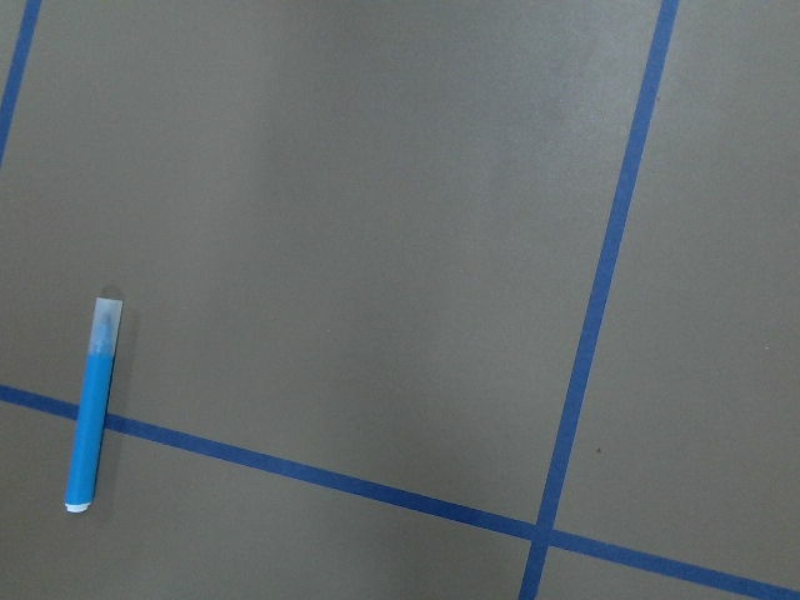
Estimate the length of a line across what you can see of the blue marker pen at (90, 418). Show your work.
Actual size ≈ 13.2 cm
Opposite edges: (76, 511), (109, 299)
Size in pixels = √((109 − 76)² + (511 − 299)²) = 215 px
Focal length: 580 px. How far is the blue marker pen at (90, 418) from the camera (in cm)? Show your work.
Depth = focal length × actual size / size in pixels = 580 × 13.2 / 215 = 35.6 cm
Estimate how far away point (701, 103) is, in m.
0.35
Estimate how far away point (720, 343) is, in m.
0.34
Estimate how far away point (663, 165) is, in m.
0.35
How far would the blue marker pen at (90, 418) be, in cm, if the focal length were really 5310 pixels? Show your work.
Depth = focal length × actual size / size in pixels = 5310 × 13.2 / 215 = 326.0 cm
